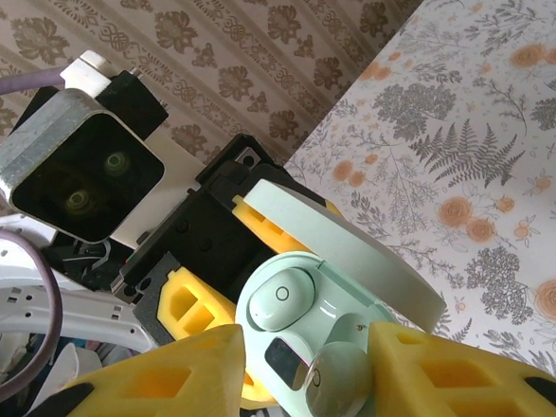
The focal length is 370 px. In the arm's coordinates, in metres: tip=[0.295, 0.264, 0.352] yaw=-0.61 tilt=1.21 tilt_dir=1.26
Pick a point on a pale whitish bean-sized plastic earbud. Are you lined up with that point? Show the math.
Pale whitish bean-sized plastic earbud: pixel (284, 299)
Where the gripper would land if lowered vertically: (332, 349)
Gap right in the picture ≈ -0.010 m
Gap up in the picture ≈ 0.015 m
Picture right, in the arm's axes = (cos(yaw), sin(yaw)) = (cos(-0.61), sin(-0.61)) = (0.820, -0.573)
Picture up, in the arm's axes = (-sin(yaw), cos(yaw)) = (0.573, 0.820)
Move = gap right · picture right + gap up · picture up = -0.010 · (0.820, -0.573) + 0.015 · (0.573, 0.820) = (0.000, 0.018) m
Target = tip + move = (0.295, 0.264) + (0.000, 0.018) = (0.295, 0.282) m
Length of the move = √(0.000² + 0.018²) = 0.018 m
Lined up (within 0.02 m)? 0.018 < 0.02, so yes
